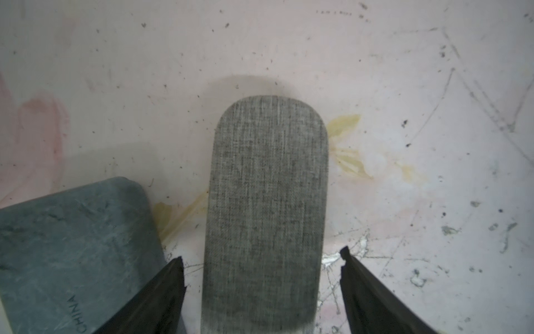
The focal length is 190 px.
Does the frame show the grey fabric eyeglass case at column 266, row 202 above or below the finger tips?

Above

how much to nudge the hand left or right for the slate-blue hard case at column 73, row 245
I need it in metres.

Left by 0.094 m

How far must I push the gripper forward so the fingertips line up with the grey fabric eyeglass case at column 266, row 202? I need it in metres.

0.010 m

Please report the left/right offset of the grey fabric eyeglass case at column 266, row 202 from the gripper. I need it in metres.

Right by 0.001 m

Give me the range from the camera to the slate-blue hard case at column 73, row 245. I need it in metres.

0.092 m

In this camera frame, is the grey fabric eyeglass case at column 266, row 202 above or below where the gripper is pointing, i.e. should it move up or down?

Up

